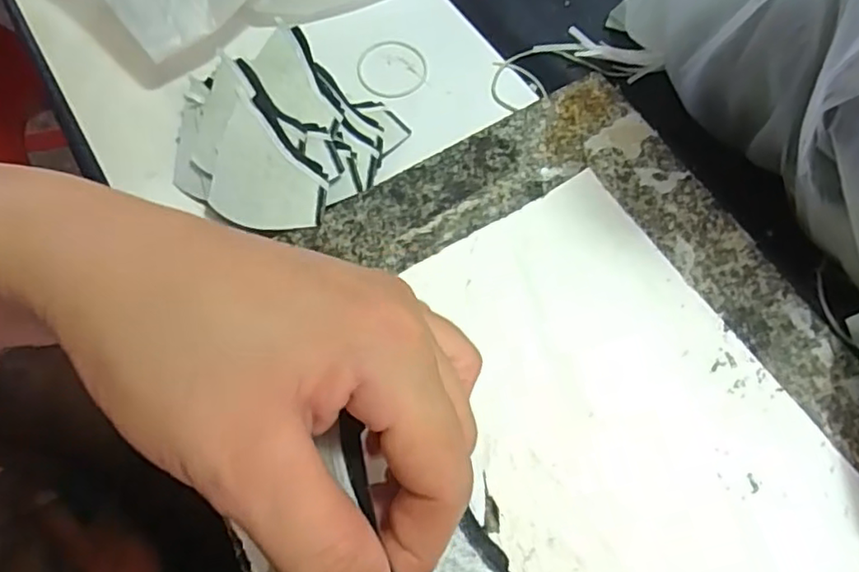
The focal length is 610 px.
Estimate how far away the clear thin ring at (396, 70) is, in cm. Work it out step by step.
Edge pixels: (356, 70), (427, 70)
Physical size ≈ 4.9 cm
Size in pixels = 427 − 356 = 71 px
Distance from the camera = focal length × physical size ÷ size in pixels = 610 × 4.9 ÷ 71 = 42.1 cm
